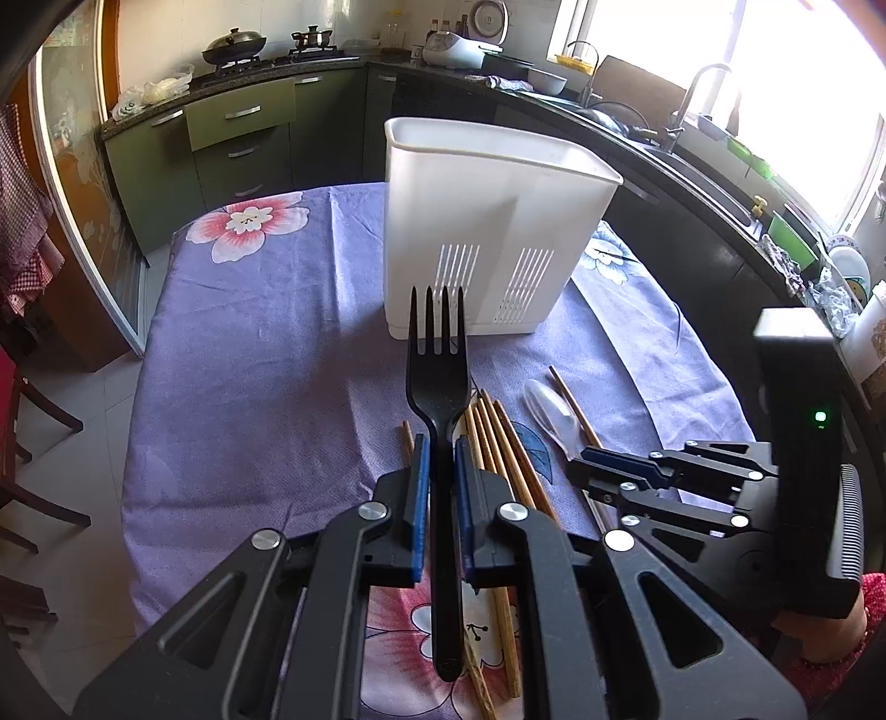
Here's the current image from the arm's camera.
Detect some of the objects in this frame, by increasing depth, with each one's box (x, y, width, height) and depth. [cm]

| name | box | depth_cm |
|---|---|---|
| white plastic container | [384, 117, 238, 222] | 18.4 |
| wooden chopstick | [480, 390, 56, 119] | 20.9 |
| wooden chopstick | [493, 400, 69, 127] | 21.3 |
| clear plastic spoon | [523, 379, 92, 158] | 25.3 |
| metal faucet | [660, 63, 80, 89] | 73.7 |

